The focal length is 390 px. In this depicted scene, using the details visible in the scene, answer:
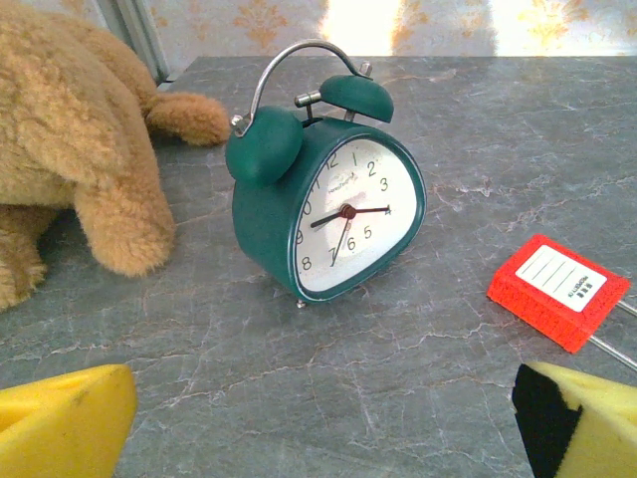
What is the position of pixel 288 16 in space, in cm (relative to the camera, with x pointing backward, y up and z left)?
(-40.6, 23.3, 2.7)

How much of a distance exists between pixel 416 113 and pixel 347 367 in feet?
0.765

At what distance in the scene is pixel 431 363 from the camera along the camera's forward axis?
0.177 metres

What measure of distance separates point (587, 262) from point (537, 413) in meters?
0.132

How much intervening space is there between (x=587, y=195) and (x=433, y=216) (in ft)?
0.324

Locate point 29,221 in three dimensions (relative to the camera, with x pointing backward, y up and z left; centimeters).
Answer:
(-21.9, 1.0, 16.1)

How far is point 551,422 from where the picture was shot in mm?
78

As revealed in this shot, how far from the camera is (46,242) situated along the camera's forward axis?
253mm

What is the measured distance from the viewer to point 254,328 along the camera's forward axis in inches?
7.76

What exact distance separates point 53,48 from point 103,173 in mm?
58

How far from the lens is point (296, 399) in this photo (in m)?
0.170

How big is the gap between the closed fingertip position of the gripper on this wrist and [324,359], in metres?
0.091

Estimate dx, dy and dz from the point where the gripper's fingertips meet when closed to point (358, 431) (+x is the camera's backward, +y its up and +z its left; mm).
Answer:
(-66, -44, -17)

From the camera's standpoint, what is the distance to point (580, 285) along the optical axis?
0.573 ft

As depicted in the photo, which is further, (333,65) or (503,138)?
(333,65)

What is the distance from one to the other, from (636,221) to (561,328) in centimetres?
10.7

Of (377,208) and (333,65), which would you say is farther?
(333,65)

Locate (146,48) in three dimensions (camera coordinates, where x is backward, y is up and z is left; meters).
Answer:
(-0.444, 0.219, 0.191)

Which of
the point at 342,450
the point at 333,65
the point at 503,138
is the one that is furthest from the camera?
the point at 333,65

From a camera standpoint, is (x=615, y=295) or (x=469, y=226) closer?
(x=615, y=295)

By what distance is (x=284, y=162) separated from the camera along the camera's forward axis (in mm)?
152

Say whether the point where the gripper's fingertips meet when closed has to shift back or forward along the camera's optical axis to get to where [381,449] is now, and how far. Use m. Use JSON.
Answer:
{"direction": "forward", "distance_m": 0.060}

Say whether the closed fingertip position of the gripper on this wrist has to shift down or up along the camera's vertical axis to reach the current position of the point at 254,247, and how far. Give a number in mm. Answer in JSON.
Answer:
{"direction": "up", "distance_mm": 31}

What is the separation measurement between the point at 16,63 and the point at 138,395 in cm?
15.0

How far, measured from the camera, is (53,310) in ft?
0.705

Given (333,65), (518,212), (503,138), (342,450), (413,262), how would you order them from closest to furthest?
(342,450) → (413,262) → (518,212) → (503,138) → (333,65)

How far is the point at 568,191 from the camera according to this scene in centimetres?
24.6
